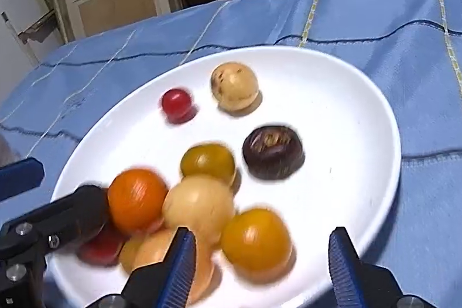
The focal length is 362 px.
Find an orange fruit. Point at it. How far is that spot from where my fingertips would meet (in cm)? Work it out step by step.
Where the fingertips would meet: pixel (267, 245), depth ≈ 12.9 cm
Orange fruit: pixel (255, 244), depth ≈ 17.2 cm
Forward = object depth - fingertip depth = 17.2 - 12.9 = 4.3 cm
Right of the fingertips ≈ -0.6 cm
Down from the fingertips ≈ 1.2 cm
Total distance = √(forward² + right² + down²) = √(4.3² + (-0.6)² + 1.2²) = 4.5 cm
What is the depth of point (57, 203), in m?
0.18
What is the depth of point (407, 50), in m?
0.30
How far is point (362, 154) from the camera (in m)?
0.23
